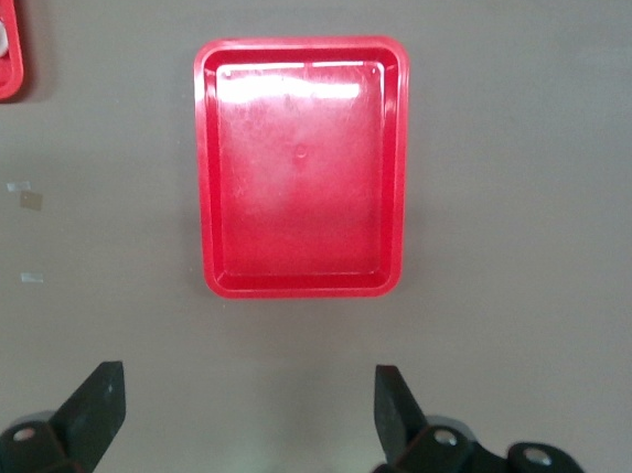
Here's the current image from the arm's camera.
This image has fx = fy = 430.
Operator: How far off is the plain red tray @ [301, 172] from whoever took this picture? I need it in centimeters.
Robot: I'd say 57.2 centimeters.
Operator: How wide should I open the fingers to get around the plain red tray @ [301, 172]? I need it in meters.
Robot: About 0.262 meters.
